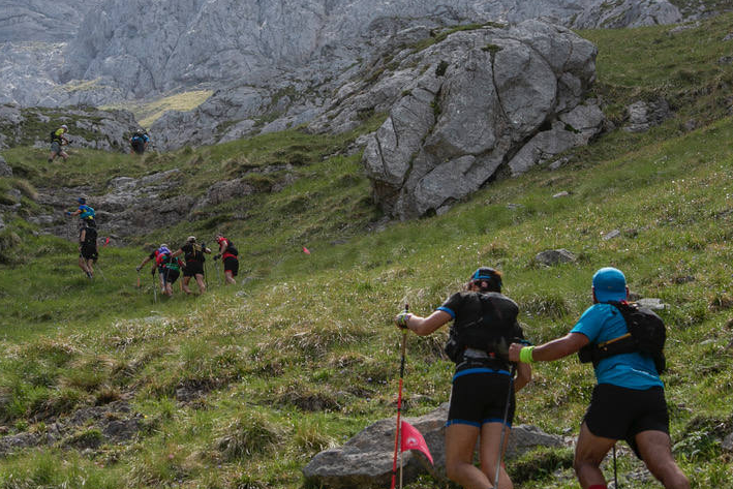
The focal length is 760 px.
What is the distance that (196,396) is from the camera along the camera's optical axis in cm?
1605

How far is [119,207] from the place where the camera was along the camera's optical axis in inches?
1645

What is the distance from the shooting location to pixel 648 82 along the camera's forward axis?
4081 centimetres

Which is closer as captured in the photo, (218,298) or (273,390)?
(273,390)

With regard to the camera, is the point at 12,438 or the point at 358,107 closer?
the point at 12,438

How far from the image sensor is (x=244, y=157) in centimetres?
4642

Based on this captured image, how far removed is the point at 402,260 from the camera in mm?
26005

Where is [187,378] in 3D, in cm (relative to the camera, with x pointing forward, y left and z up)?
(1675, 400, -299)

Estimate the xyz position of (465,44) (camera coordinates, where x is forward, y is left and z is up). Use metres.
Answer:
(51.86, -6.64, 13.53)

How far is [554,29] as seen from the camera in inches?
1515

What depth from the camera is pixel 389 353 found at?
16.6 m

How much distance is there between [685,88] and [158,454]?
112ft

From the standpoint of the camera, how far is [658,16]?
270ft

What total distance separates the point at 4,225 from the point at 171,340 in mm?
19791

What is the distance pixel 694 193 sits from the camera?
23.9 meters

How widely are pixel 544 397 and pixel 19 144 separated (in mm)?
49762

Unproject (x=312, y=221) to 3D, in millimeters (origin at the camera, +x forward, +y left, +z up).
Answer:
(35365, 2546, 1070)

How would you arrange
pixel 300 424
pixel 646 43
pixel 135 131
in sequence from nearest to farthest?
pixel 300 424 < pixel 646 43 < pixel 135 131

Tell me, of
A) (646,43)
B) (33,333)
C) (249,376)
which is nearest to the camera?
(249,376)

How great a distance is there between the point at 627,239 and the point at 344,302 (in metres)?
7.93

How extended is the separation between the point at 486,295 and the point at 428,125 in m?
26.4

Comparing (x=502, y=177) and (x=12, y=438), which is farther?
(x=502, y=177)

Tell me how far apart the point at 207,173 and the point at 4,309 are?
2036 centimetres
